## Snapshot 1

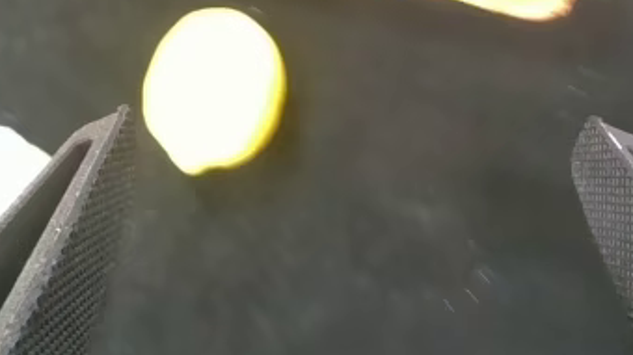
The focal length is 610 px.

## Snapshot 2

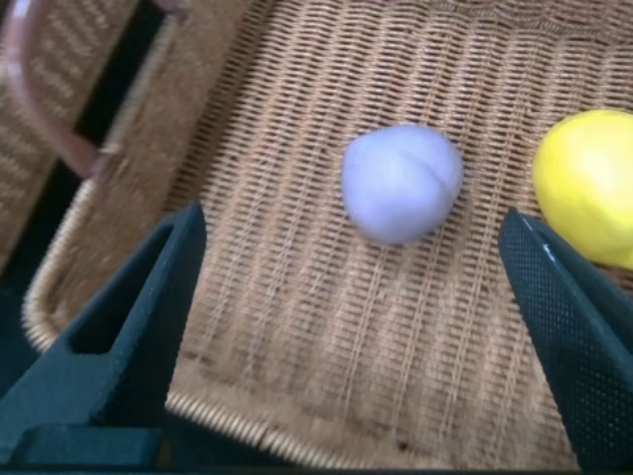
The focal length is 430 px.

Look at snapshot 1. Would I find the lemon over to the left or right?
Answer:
left
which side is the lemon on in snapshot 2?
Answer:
right
